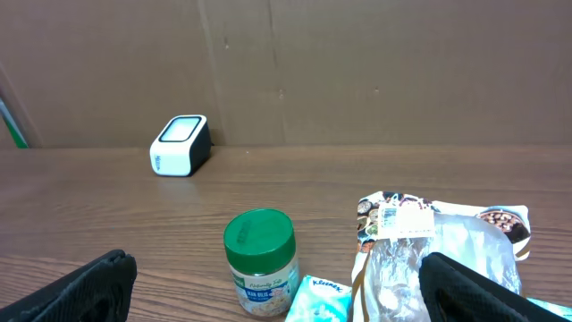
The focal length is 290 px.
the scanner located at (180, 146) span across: 12.3 cm
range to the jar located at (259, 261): 24.6 cm
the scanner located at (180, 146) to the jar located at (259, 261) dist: 37.2 cm
